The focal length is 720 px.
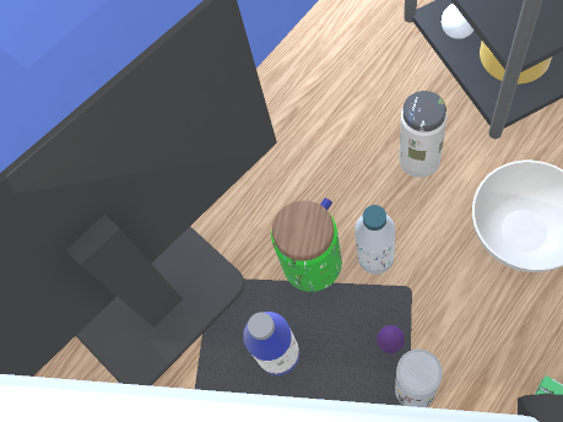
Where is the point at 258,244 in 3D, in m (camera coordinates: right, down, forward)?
(-0.033, 0.049, 1.069)

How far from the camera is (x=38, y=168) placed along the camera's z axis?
678 millimetres

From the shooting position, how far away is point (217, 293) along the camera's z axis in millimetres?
1037

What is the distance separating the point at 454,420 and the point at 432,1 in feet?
2.936

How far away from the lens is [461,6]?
38.90 inches

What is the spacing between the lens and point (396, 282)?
1018 mm

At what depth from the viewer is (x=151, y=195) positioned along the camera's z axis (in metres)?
0.852

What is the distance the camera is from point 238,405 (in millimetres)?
419

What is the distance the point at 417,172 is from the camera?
1.056 meters

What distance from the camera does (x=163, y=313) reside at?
102.3cm

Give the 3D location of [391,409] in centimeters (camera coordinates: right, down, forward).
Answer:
(6.7, 12.1, 44.1)

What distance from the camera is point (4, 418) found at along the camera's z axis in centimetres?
39.0

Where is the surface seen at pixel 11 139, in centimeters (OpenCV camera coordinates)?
(-38.2, -10.2, 105.8)
